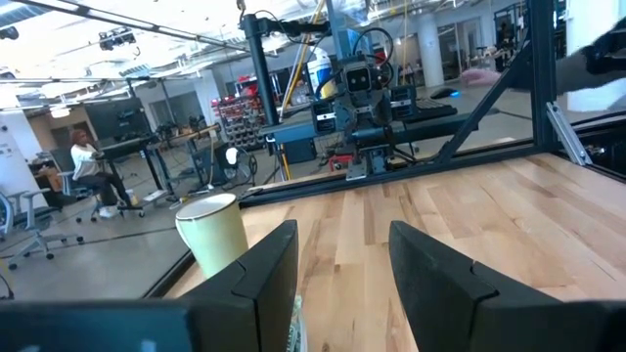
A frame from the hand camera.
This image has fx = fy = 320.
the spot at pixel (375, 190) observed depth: 538 millimetres
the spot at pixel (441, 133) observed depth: 709 millimetres
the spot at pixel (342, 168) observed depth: 676 millimetres
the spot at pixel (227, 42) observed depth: 3712 millimetres
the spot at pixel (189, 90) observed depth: 3778 millimetres
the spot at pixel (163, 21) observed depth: 3544 millimetres
